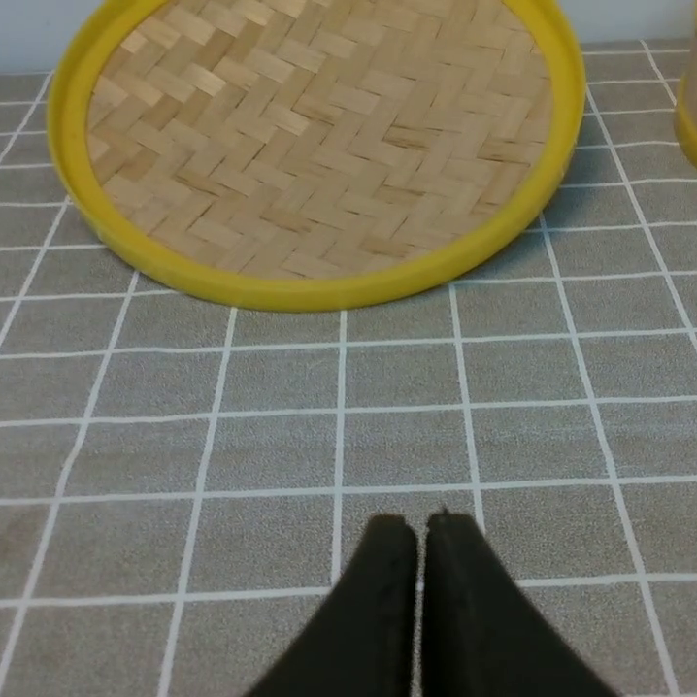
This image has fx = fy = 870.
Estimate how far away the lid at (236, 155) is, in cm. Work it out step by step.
Actual size ≈ 23.9 cm
Edge pixels: (51, 155), (571, 155)
Size in the image = 571 - 51 = 520 px
Distance from the camera = focal length × actual size / size in the image = 870 × 23.9 / 520 = 40.0 cm
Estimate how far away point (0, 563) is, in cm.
27.9
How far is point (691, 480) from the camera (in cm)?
30.0
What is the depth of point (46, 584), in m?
0.274
